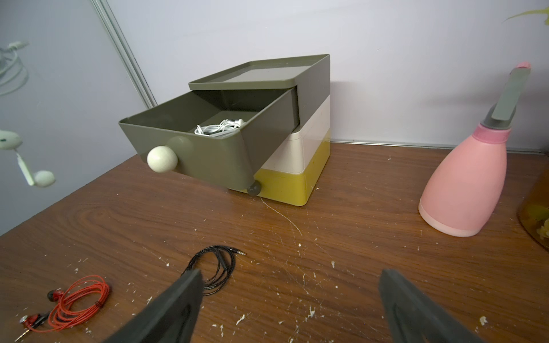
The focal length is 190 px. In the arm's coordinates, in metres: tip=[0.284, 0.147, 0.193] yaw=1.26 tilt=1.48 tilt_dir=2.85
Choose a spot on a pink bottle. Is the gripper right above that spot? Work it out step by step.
Pink bottle: at (464, 187)
Spot straight below the gripper: below the image
Error right in the image ≈ 0.224 m
Error up in the image ≈ 0.156 m
Image right, in the arm's axes = (cos(yaw), sin(yaw)) = (cos(1.26), sin(1.26)) = (0.306, 0.952)
Image up, in the arm's axes = (-sin(yaw), cos(yaw)) = (-0.952, 0.306)
Move = error right * image right + error up * image up = 0.224 * (0.306, 0.952) + 0.156 * (-0.952, 0.306) = (-0.080, 0.261) m
New position = tip + move = (0.284, 0.147) + (-0.080, 0.261) = (0.204, 0.408) m
Distance to move = sqrt((-0.080)^2 + 0.261^2) = 0.273 m
Lined up (within 0.02 m)? 0.273 >= 0.02, so no
